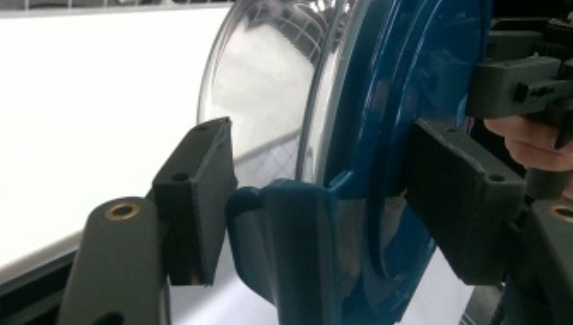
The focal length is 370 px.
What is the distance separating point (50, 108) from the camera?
41.9 cm

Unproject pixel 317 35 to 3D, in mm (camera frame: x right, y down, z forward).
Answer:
(9, -35, 101)

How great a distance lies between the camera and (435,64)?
11.9 centimetres

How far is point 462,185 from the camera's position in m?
0.083

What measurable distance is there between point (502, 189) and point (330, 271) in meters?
0.041

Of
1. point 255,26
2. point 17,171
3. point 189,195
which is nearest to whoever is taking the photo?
point 189,195

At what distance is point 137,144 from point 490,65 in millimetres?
390

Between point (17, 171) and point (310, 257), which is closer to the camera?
point (310, 257)

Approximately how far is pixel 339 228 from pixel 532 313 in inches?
1.60

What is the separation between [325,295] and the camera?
90 millimetres

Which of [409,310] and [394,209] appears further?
[409,310]

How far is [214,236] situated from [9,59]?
18.90 inches

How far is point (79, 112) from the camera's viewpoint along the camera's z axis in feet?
1.422

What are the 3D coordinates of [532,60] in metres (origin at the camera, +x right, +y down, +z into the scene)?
(0.108, -0.045, 0.157)

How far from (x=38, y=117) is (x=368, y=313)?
422 mm

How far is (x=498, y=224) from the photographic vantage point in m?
0.078

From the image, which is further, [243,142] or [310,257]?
[243,142]

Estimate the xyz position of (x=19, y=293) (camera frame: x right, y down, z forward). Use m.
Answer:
(-0.050, 0.024, 0.071)

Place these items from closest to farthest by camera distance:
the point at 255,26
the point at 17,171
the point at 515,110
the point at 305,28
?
1. the point at 305,28
2. the point at 255,26
3. the point at 515,110
4. the point at 17,171

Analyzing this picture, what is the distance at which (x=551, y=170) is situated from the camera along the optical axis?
9.01 inches

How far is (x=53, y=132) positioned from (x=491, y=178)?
441 mm

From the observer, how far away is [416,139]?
0.333ft

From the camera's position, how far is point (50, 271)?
0.075 metres
